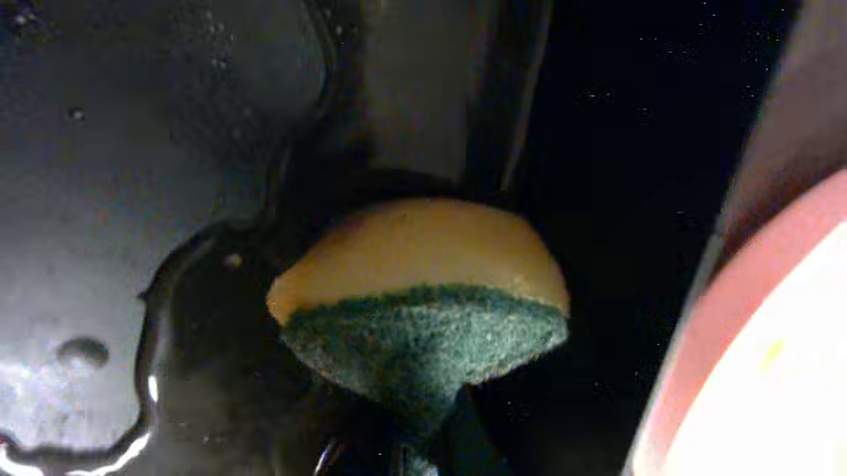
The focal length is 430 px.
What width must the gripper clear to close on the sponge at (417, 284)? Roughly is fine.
About 5 cm.
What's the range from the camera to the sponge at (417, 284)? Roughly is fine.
The sponge at (417, 284) sits about 7 cm away.
